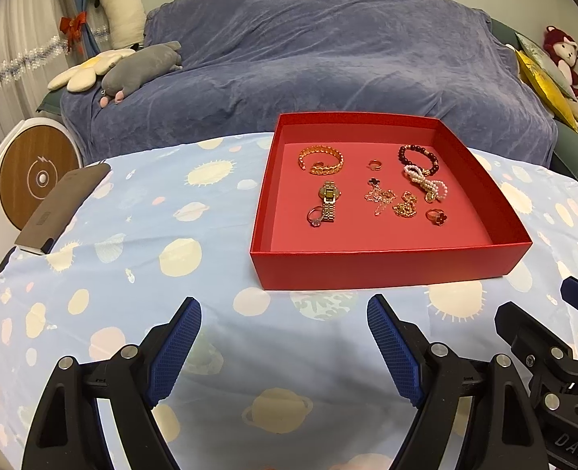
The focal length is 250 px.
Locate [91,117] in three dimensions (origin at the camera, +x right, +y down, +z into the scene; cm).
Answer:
(-86.8, -52.0, 74.3)

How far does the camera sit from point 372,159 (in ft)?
1.004

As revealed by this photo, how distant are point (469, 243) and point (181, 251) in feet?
0.947

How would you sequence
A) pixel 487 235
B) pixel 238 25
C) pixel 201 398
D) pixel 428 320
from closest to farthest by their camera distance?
pixel 201 398 < pixel 428 320 < pixel 487 235 < pixel 238 25

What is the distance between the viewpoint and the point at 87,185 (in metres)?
0.321

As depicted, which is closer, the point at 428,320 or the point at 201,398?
the point at 201,398

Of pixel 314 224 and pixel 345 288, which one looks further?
pixel 314 224

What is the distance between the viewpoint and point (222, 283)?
200 mm

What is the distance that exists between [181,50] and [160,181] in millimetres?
1186

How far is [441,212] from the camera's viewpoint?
0.713 ft

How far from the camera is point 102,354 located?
6.06 inches

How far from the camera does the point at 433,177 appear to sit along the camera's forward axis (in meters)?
0.277

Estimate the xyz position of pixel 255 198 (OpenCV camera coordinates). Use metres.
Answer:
(-0.037, -0.040, 0.270)

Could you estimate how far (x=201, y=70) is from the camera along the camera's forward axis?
821 millimetres

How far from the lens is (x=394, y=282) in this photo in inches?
7.03

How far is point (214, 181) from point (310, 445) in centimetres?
29.2

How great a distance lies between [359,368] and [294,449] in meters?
0.071

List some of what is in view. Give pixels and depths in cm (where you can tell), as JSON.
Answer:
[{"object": "gold watch", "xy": [329, 202], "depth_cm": 25.1}, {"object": "pearl bracelet", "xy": [428, 184]}, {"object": "dark bead bracelet", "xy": [419, 159]}, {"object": "shallow red box", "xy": [384, 265], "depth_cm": 16.1}, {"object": "grey flat case", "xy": [64, 206]}, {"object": "gold bangle", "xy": [321, 159]}]
